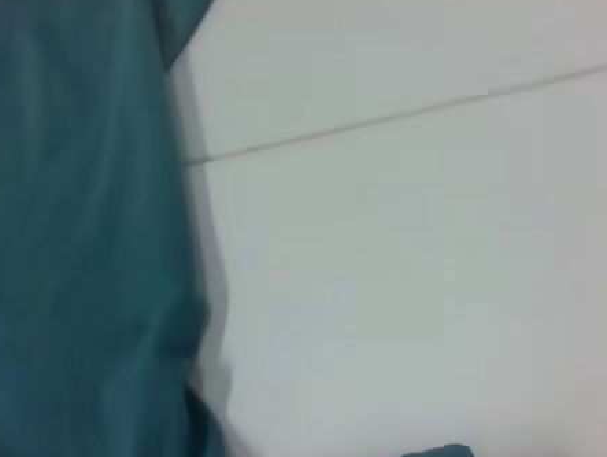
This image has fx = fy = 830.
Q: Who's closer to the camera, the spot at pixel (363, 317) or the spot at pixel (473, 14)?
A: spot at pixel (363, 317)
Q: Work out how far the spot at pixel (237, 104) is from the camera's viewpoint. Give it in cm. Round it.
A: 38
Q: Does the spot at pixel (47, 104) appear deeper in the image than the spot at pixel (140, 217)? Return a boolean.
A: True
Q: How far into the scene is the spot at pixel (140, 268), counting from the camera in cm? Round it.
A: 32
